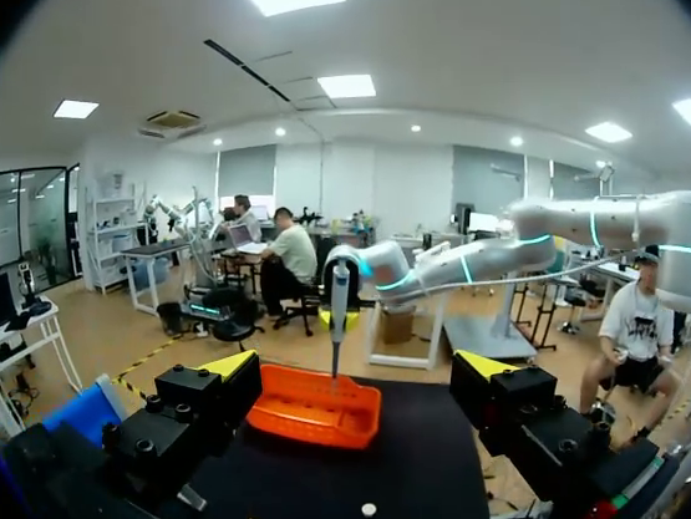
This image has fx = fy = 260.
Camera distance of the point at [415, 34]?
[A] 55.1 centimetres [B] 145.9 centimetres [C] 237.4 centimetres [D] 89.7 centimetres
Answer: [B] 145.9 centimetres
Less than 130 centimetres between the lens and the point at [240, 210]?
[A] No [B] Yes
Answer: [A] No
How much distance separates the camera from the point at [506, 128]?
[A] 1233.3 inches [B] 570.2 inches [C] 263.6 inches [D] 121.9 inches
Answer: [D] 121.9 inches
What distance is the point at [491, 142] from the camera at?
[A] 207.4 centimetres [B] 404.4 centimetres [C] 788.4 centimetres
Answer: [B] 404.4 centimetres
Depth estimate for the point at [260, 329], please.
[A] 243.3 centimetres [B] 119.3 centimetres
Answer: [A] 243.3 centimetres
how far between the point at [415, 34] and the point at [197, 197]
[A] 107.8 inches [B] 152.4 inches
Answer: [A] 107.8 inches
